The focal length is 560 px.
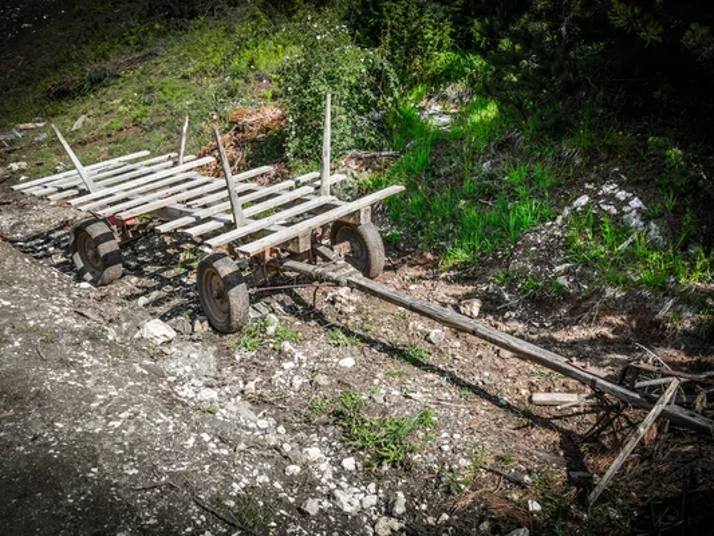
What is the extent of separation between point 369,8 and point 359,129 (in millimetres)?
2555

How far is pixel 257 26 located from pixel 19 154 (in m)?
5.56

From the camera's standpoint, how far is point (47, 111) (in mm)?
11540

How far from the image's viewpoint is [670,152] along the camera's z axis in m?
4.64

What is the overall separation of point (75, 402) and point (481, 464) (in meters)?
2.83

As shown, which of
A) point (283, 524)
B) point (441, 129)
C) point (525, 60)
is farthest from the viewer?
point (441, 129)

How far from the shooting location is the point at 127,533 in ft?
9.69

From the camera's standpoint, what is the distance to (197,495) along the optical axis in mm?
3252

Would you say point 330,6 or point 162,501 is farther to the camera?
point 330,6

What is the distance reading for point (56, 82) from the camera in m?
12.3

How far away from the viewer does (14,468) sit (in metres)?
3.28

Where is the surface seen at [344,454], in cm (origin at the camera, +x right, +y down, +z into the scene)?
(-8, 124, 368)

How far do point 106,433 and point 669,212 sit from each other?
490 cm

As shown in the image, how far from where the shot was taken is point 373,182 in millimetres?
6828

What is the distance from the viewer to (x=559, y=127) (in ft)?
20.3

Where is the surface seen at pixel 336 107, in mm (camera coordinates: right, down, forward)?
(-269, -2121, 7366)

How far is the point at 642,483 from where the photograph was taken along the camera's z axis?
3.26m

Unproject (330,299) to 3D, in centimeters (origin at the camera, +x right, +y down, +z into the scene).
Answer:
(-27, 32, 557)

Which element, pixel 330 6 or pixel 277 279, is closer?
pixel 277 279

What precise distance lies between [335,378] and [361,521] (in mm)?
1348

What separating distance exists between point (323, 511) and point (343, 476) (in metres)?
0.31

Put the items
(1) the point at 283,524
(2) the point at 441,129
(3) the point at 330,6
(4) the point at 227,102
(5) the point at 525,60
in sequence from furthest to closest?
(3) the point at 330,6, (4) the point at 227,102, (2) the point at 441,129, (5) the point at 525,60, (1) the point at 283,524
